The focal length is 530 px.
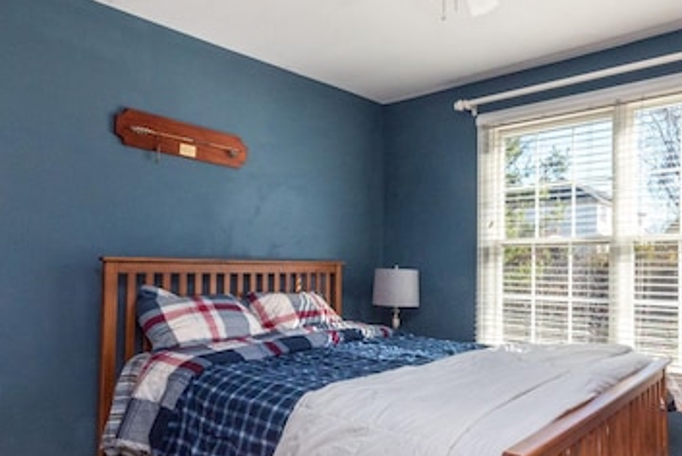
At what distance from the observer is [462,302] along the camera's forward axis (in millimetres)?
3693

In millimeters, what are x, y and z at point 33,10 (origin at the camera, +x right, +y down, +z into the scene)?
(-1404, -1000, 2720)

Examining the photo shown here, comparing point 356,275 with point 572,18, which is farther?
point 356,275

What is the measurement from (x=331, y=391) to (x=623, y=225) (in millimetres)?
2080

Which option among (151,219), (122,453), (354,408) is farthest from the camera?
(151,219)

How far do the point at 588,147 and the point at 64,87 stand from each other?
2.86 m

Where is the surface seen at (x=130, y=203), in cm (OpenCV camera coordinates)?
(-109, -12, 298)

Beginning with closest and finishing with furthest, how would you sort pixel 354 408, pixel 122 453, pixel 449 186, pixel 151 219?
pixel 354 408, pixel 122 453, pixel 151 219, pixel 449 186

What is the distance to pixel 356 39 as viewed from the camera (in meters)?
3.20

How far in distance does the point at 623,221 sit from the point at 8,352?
3.20 metres

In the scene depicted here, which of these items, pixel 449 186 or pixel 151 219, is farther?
pixel 449 186

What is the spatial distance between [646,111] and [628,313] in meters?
1.17

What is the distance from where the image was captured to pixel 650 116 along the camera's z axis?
9.49 ft

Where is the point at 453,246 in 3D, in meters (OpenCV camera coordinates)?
(0.83, 0.14, 3.80)

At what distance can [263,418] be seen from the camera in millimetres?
1856

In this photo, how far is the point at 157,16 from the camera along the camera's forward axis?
120 inches

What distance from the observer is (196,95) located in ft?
10.8

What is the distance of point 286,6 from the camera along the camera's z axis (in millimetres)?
2848

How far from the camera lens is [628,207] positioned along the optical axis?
292cm

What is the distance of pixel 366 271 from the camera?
166 inches

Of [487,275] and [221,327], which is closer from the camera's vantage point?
[221,327]

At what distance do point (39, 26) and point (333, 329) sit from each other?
205cm

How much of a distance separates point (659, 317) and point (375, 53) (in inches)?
90.6
